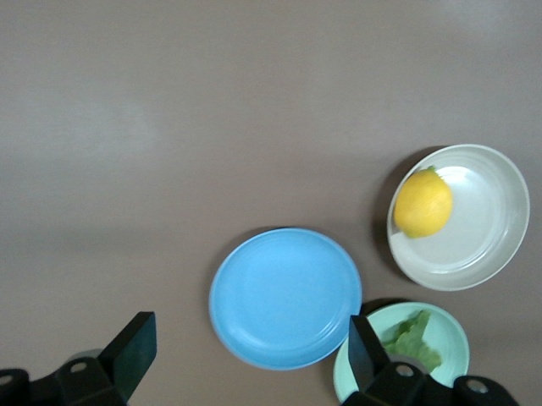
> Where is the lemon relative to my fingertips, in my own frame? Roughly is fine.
right by 0.18 meters, up by 0.05 meters, forward by 0.22 meters
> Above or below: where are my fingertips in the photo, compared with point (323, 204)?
below
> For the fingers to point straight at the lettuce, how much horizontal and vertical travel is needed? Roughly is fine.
right by 0.20 meters, down by 0.15 meters
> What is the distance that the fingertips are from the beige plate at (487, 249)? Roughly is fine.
0.42 meters
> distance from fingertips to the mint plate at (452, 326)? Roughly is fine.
0.41 meters
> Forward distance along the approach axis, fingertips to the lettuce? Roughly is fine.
0.28 meters
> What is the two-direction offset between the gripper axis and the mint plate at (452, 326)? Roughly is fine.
right by 0.26 meters, down by 0.13 meters
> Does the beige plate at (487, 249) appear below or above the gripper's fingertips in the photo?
above
